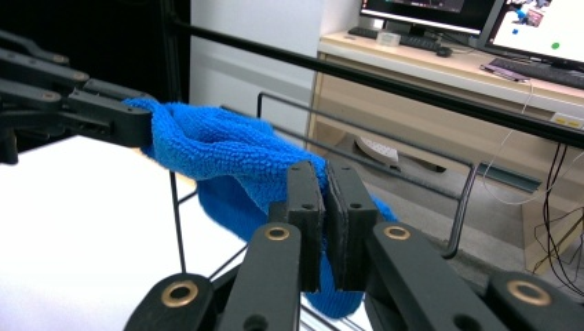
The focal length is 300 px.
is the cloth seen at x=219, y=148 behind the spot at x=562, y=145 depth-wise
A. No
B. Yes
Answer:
A
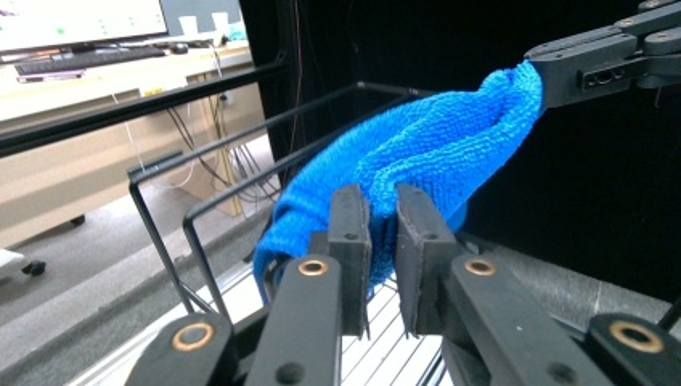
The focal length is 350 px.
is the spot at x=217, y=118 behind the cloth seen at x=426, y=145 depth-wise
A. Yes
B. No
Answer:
A
